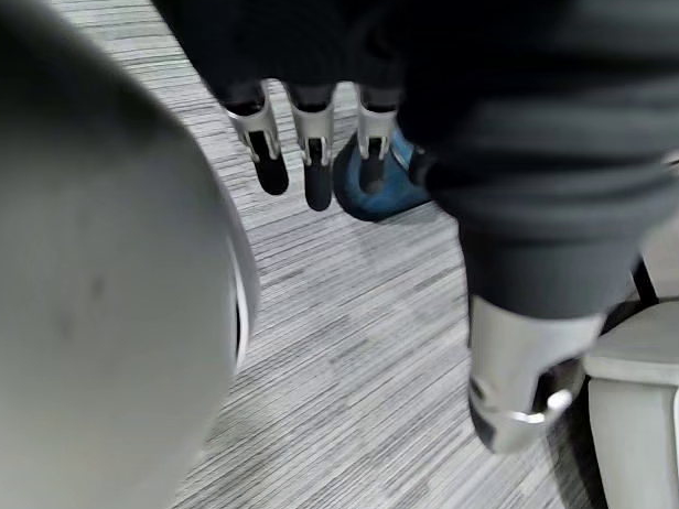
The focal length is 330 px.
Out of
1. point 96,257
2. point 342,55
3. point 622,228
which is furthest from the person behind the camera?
point 96,257

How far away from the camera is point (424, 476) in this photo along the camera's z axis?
0.65 m

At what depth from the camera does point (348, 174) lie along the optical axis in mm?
621

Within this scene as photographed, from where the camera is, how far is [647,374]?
1.904ft

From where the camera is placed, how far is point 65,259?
0.369 feet

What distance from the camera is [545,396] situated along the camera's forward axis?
0.07 m

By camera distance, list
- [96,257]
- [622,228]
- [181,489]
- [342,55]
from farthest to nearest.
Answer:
[181,489] → [96,257] → [342,55] → [622,228]

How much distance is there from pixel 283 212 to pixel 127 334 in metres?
0.50

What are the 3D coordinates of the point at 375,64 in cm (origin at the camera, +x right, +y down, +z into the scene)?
(0.7, -3.8, 6.7)

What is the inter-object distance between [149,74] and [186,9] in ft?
2.06

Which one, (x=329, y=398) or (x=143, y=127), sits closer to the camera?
(x=143, y=127)

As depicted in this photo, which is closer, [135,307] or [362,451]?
[135,307]

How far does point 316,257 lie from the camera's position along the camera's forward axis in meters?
0.63

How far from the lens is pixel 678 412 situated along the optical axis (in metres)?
0.52

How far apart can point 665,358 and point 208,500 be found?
807 mm

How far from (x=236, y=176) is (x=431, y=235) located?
0.44m

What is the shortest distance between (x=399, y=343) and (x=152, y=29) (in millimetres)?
719

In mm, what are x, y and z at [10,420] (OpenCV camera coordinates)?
(-97, 49, 100)

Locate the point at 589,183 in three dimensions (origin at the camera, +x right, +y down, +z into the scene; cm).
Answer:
(3.6, -1.0, 4.7)

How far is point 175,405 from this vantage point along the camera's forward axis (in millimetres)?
153

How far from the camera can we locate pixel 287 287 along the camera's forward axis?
23.39 inches

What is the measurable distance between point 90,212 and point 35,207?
1.5 cm

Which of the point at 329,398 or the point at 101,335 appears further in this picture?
the point at 329,398
